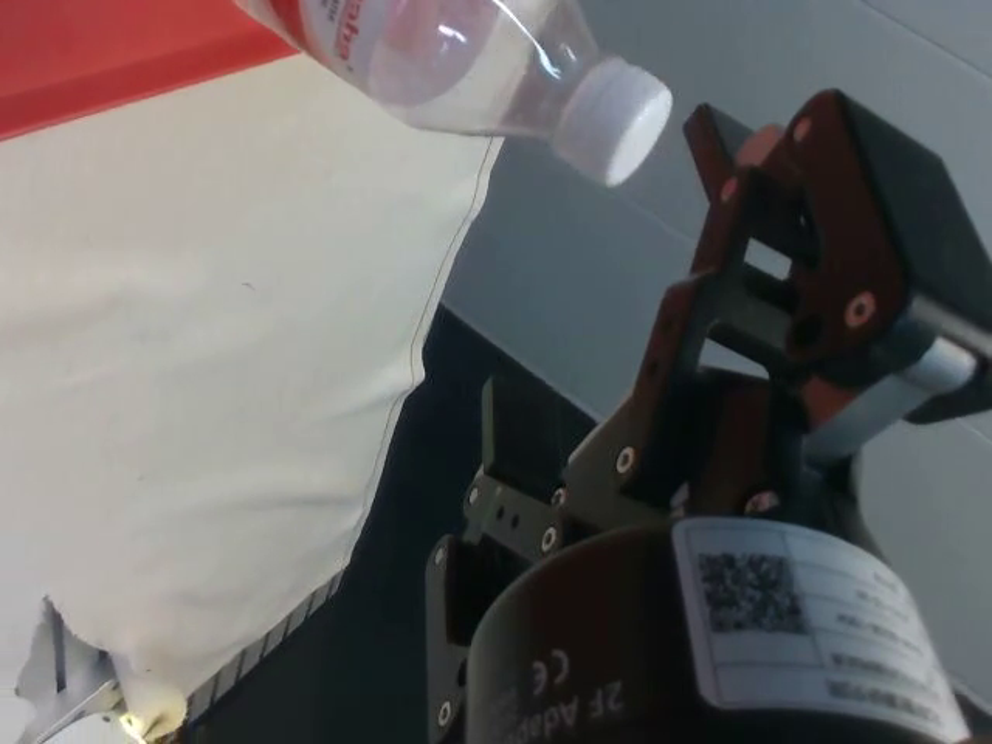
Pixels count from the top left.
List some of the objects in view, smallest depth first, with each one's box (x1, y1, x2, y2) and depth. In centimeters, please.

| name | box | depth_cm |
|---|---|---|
| clear plastic bottle | [237, 0, 673, 186] | 25.6 |
| red tray | [0, 0, 294, 140] | 37.6 |

